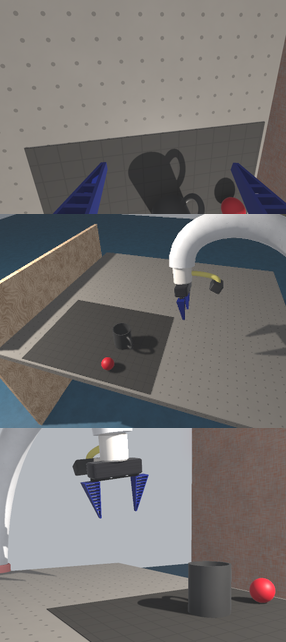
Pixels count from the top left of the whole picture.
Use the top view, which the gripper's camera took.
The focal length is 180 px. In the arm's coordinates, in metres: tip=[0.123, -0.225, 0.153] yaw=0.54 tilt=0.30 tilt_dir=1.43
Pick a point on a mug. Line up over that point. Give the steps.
Mug: pixel (176, 211)
Spot straight below the gripper: (138, 101)
Offset right in the image ≈ 0.055 m
Offset up in the image ≈ -0.178 m
Image right, in the arm's axes = (cos(yaw), sin(yaw)) = (cos(0.54), sin(0.54)) = (0.858, 0.514)
Image up, in the arm's axes = (-sin(yaw), cos(yaw)) = (-0.514, 0.858)
Move = offset right × image right + offset up × image up = 0.055 × (0.858, 0.514) + (-0.178) × (-0.514, 0.858) = (0.139, -0.124) m
New position = tip + move = (0.123, -0.225) + (0.139, -0.124) = (0.262, -0.349) m
Length of the move = √(0.139² + (-0.124)²) = 0.186 m
Already lined up (within 0.02 m)? 0.186 ≥ 0.02, so no
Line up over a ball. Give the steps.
Ball: pixel (233, 210)
Spot straight below the gripper: (138, 101)
Offset right in the image ≈ 0.162 m
Offset up in the image ≈ -0.199 m
Image right, in the arm's axes = (cos(yaw), sin(yaw)) = (cos(0.54), sin(0.54)) = (0.858, 0.514)
Image up, in the arm's axes = (-sin(yaw), cos(yaw)) = (-0.514, 0.858)
Move = offset right × image right + offset up × image up = 0.162 × (0.858, 0.514) + (-0.199) × (-0.514, 0.858) = (0.241, -0.087) m
New position = tip + move = (0.123, -0.225) + (0.241, -0.087) = (0.364, -0.312) m
Length of the move = √(0.241² + (-0.087)²) = 0.256 m
Already lined up (within 0.02 m)? 0.256 ≥ 0.02, so no
